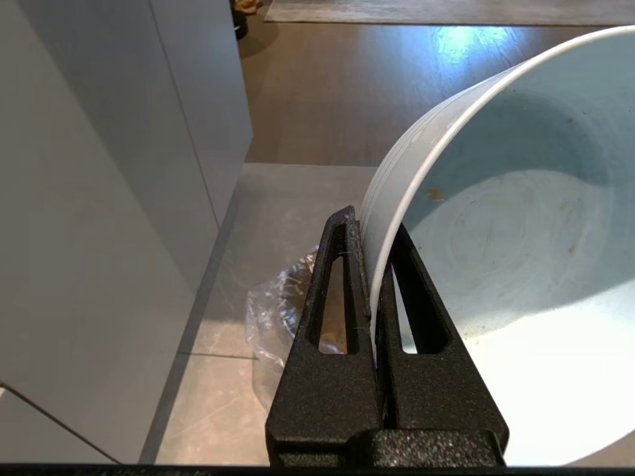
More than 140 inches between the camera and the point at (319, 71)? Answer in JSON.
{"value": false}
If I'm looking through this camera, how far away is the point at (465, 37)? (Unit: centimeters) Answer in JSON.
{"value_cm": 171.0}
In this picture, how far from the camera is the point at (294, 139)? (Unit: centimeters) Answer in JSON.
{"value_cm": 127.1}
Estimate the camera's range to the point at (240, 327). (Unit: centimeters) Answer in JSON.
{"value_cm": 86.9}
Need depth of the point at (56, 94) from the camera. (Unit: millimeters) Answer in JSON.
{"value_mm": 422}
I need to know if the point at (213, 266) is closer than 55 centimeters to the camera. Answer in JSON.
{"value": false}
